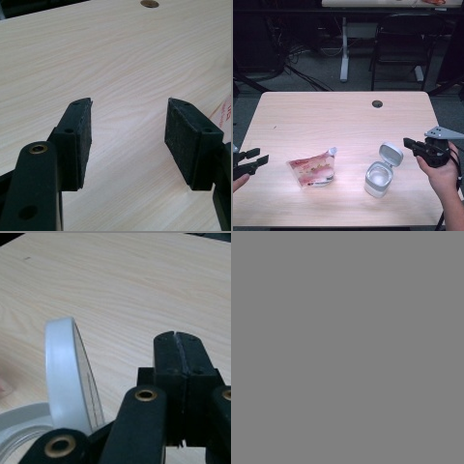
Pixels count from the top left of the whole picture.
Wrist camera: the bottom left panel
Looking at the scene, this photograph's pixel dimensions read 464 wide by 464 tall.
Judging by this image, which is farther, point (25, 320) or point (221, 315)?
point (25, 320)

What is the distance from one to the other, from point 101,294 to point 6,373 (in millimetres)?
183

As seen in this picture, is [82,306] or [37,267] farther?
[37,267]

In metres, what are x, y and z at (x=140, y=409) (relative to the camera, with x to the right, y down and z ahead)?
(0.007, 0.015, 0.067)

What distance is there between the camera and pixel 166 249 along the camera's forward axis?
1.602 feet

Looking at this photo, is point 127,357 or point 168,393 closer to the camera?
point 168,393

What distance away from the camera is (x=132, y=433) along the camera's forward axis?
59mm

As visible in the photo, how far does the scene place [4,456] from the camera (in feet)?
0.665

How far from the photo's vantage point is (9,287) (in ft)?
1.641

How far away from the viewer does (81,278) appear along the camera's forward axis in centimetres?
47.6

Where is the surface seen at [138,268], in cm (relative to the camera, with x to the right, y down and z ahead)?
(4.2, -14.2, 46.2)

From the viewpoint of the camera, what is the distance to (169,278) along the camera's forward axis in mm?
426

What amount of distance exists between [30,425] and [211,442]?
0.154 metres

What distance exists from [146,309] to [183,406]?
12.44 inches

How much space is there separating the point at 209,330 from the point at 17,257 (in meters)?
0.440

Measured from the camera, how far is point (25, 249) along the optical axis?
0.594 meters

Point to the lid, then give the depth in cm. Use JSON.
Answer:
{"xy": [68, 373], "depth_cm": 10.3}

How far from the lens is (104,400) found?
301mm
